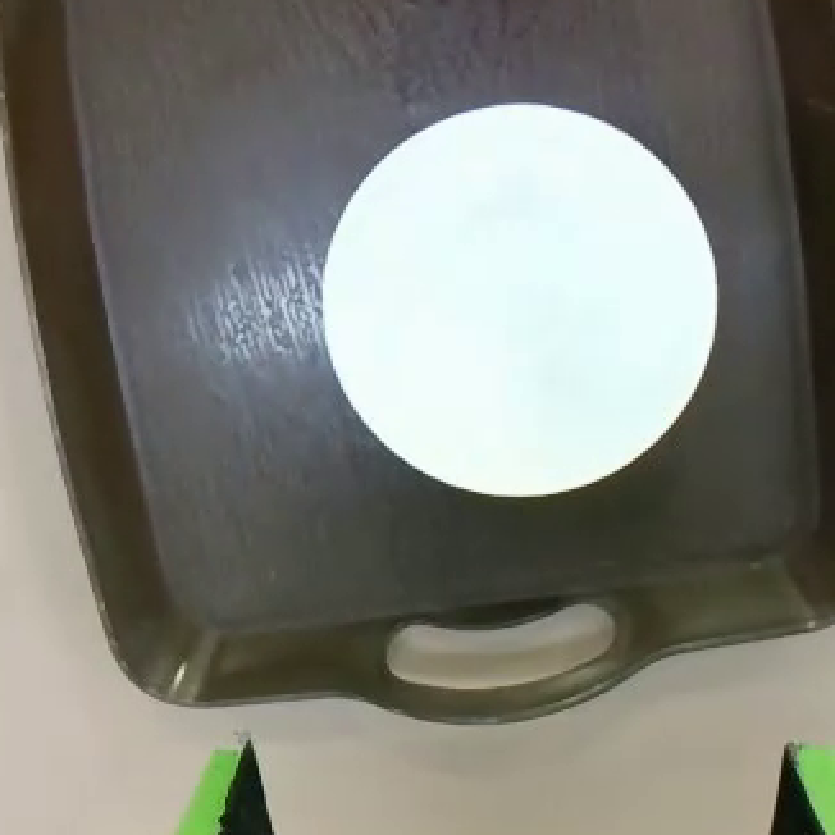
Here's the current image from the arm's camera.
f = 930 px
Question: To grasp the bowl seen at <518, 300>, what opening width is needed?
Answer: 11.2 cm

